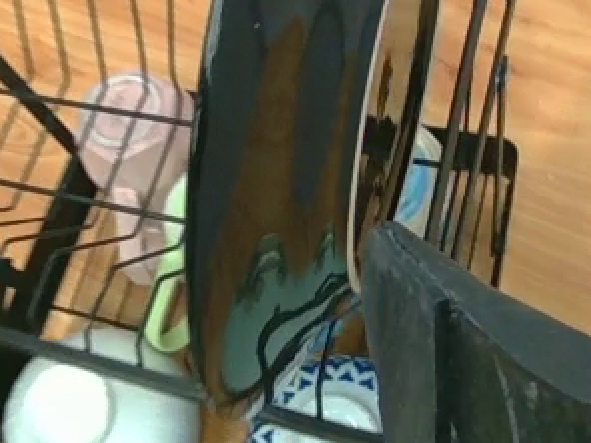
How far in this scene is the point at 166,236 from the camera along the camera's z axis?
0.492 meters

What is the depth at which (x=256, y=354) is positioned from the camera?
23.1 centimetres

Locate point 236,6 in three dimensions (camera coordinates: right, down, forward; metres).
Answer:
(-0.012, -0.044, 0.173)

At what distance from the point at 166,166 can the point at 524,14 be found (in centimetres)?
30.0

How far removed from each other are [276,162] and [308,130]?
12 mm

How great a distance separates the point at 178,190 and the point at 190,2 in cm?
26.4

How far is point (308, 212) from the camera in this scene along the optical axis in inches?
8.48

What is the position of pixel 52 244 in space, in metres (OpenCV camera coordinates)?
(-0.159, 0.015, 0.553)

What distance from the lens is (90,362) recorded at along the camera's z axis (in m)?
0.315

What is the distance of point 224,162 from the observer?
0.598ft

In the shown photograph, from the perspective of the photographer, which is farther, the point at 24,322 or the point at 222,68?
the point at 24,322

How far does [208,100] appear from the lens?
174 mm

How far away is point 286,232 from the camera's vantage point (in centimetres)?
21.1

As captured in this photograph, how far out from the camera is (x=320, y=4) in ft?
0.633

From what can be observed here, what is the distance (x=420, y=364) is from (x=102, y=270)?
52.0 centimetres

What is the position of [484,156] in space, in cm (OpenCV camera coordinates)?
(11.0, -4.0, 52.0)

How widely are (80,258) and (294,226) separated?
42.9 centimetres

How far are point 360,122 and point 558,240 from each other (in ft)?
1.212

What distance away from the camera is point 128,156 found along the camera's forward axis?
1.573ft
